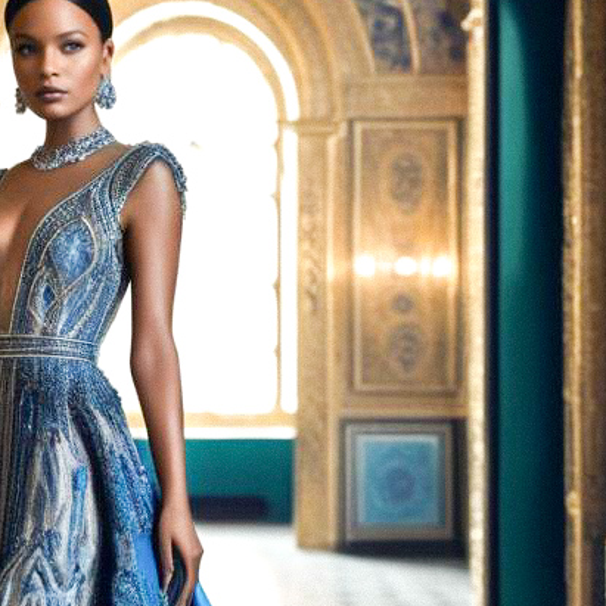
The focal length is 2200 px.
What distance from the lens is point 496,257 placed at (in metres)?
10.6

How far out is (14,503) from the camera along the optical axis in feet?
11.8

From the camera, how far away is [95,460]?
3665 millimetres

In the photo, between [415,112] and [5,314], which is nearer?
[5,314]

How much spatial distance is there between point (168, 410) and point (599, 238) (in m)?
6.05

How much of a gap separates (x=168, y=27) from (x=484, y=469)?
9006 millimetres

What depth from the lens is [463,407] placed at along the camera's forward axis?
51.9 feet

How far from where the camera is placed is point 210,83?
62.5 ft

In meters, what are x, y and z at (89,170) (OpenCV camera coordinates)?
(-0.36, -0.23, 3.76)

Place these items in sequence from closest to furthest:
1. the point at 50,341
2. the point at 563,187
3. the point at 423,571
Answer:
the point at 50,341
the point at 563,187
the point at 423,571

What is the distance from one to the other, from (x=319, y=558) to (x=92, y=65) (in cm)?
1180

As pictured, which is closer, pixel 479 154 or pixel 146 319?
pixel 146 319

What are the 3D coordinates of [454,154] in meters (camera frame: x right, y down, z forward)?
(1.08, -1.05, 15.79)

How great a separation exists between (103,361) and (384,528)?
364 centimetres

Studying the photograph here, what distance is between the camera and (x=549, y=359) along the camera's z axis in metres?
10.6

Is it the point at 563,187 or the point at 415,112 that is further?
the point at 415,112

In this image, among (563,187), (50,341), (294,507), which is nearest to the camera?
(50,341)

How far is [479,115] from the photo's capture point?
11.1 m

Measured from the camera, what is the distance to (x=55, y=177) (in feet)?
12.4

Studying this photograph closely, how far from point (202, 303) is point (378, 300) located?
11.2ft

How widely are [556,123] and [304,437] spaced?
5889 mm

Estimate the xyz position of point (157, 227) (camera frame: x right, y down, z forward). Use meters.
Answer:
(-0.25, -0.13, 3.75)

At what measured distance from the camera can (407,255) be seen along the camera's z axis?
625 inches
